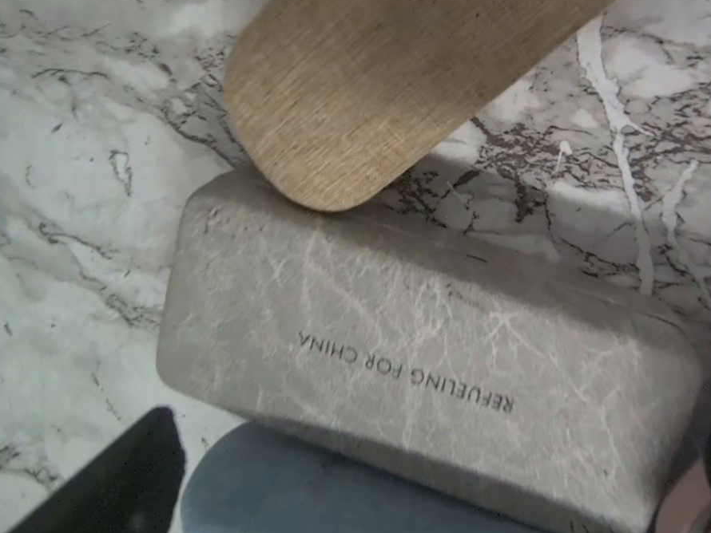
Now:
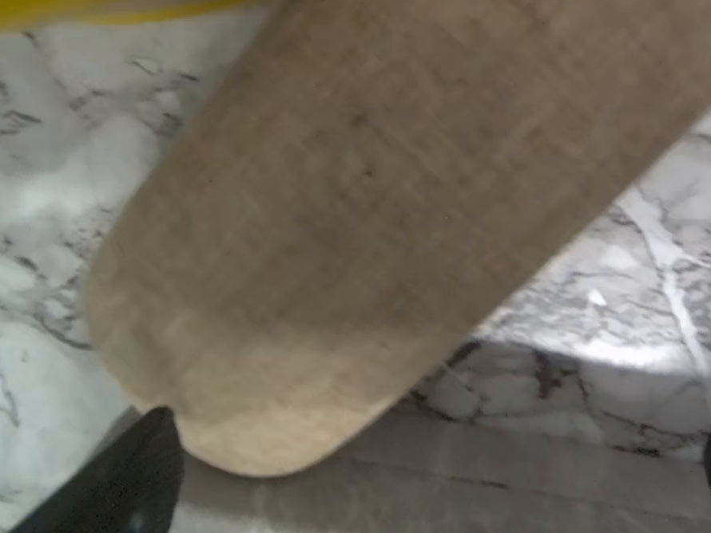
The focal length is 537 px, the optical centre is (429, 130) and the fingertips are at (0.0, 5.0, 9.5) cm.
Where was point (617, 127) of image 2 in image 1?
out of view
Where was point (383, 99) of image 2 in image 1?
out of view
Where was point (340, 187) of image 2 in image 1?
out of view
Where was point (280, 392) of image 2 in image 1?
[351, 130]
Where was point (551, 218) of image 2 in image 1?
[539, 25]
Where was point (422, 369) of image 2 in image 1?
[445, 124]
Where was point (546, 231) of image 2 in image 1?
[535, 34]
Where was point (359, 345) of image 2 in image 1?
[409, 99]
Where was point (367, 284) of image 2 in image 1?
[421, 55]
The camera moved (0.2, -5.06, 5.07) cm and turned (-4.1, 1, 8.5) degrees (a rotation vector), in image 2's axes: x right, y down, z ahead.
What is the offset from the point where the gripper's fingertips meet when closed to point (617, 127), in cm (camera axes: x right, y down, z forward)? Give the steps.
Match in image 1: out of view, so can't triangulate
Depth ≈ 7.8 cm
Right of the camera = (x - centre x) * depth / focal length = (617 - 429) * 7.8 / 537 = 2.7 cm
Down from the camera = (y - centre y) * depth / focal length = (127 - 130) * 7.8 / 537 = 0.0 cm
Offset = (right, down, depth) - fingertips = (2.7, 0.0, 7.8) - (0.0, 5.0, 9.5) = (2.7, -5.0, -1.7) cm
Between the fingers? no
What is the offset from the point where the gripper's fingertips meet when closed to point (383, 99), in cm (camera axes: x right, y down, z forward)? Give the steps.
Match in image 1: out of view, so can't triangulate
Depth ≈ 8.0 cm
Right of the camera = (x - centre x) * depth / focal length = (383 - 429) * 8.0 / 537 = -0.7 cm
Down from the camera = (y - centre y) * depth / focal length = (99 - 130) * 8.0 / 537 = -0.5 cm
Offset = (right, down, depth) - fingertips = (-0.7, -0.5, 8.0) - (0.0, 5.0, 9.5) = (-0.7, -5.5, -1.5) cm
Between the fingers? no
